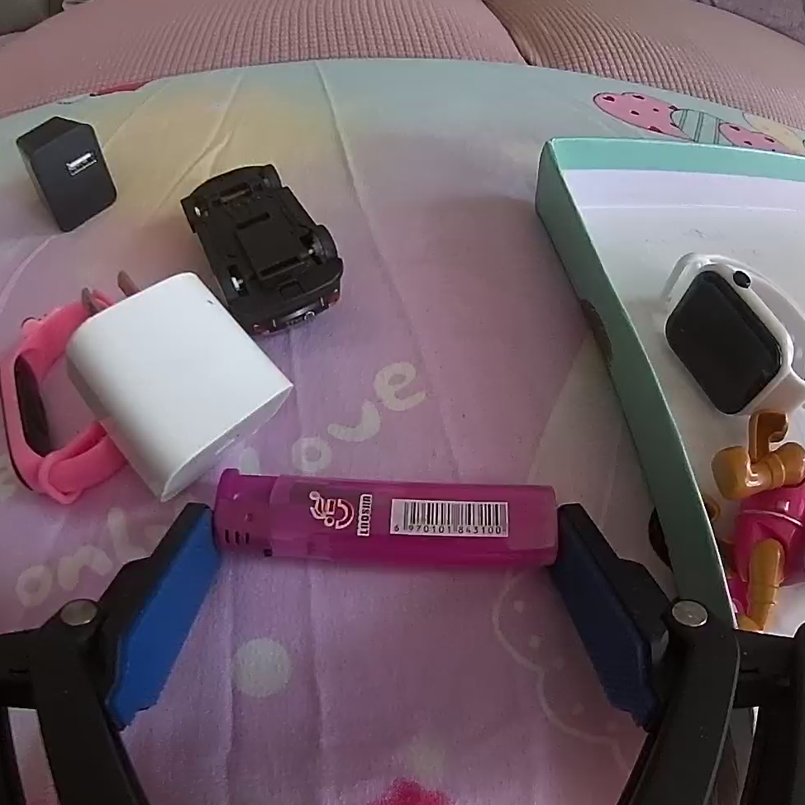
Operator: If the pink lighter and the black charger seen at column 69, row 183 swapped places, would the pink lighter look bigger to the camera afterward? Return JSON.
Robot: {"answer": "no"}
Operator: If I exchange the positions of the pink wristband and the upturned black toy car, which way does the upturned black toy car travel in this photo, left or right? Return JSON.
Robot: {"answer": "left"}
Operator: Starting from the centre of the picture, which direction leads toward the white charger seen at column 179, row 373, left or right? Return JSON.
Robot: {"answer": "left"}
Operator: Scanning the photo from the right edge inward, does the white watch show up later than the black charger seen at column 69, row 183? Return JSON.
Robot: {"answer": "no"}
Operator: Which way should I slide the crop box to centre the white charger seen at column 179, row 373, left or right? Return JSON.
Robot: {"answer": "left"}
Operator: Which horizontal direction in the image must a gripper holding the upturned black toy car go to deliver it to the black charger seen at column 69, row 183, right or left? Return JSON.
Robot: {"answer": "left"}
